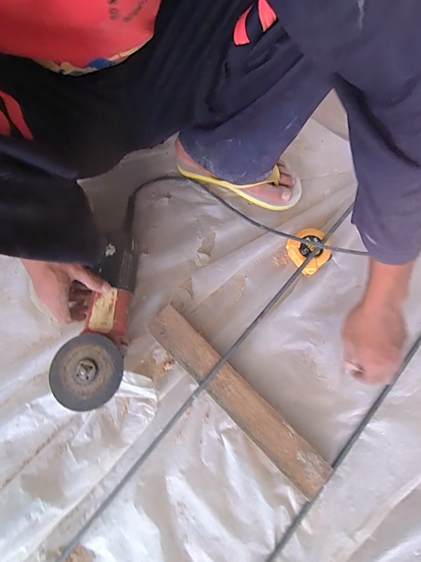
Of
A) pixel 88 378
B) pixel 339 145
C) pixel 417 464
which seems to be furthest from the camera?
pixel 339 145

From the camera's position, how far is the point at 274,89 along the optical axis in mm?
328

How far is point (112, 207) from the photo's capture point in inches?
22.05

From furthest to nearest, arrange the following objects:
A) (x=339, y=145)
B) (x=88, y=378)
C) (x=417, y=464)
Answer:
(x=339, y=145) > (x=417, y=464) > (x=88, y=378)

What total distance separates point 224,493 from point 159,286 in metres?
0.324

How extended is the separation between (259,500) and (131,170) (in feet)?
1.914

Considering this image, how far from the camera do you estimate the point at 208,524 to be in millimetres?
424

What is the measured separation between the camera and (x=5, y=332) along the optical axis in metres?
0.502

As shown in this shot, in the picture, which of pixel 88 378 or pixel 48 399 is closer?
pixel 88 378

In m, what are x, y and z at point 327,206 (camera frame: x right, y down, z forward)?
(0.212, -0.135, 0.549)

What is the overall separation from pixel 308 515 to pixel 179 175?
22.99 inches

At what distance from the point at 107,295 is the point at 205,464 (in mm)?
288

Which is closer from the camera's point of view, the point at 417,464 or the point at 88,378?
the point at 88,378

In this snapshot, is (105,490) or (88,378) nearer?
(88,378)

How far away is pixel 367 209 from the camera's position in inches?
11.61

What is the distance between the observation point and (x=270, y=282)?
1.692 ft

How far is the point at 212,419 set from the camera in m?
0.464

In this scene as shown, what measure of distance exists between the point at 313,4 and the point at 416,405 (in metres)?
0.517

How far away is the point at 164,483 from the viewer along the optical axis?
1.458ft

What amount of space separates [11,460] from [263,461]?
0.378m

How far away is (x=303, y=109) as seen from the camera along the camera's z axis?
33.5 cm

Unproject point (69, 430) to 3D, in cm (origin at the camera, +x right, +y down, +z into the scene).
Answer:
(-21.8, 23.1, 46.8)

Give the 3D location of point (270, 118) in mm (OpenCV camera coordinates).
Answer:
(71, -193, 361)
